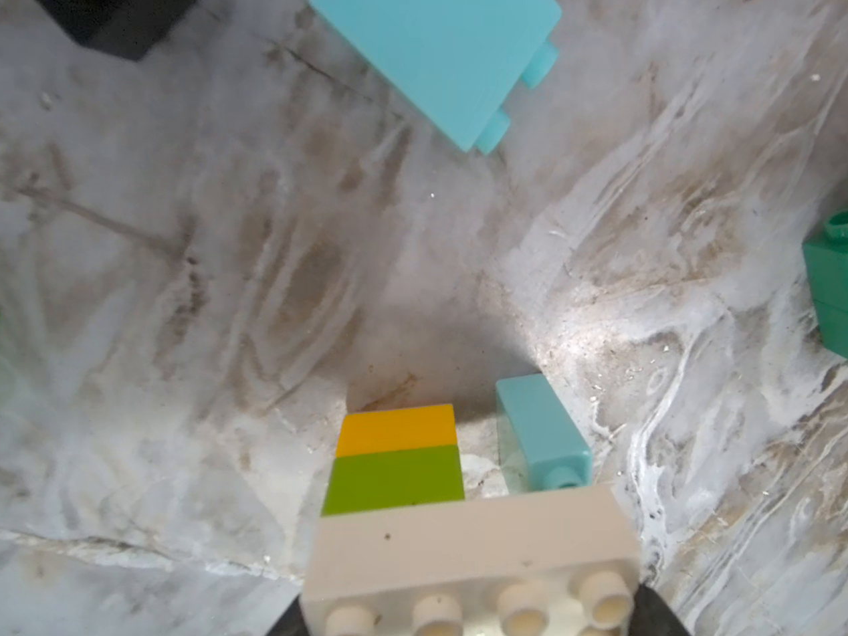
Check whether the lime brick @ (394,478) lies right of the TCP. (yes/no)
No.
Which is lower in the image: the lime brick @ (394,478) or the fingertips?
The fingertips.
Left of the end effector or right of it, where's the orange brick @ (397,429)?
Left.
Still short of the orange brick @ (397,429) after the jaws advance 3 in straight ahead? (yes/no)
No.
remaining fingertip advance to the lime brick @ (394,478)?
1.9 cm.
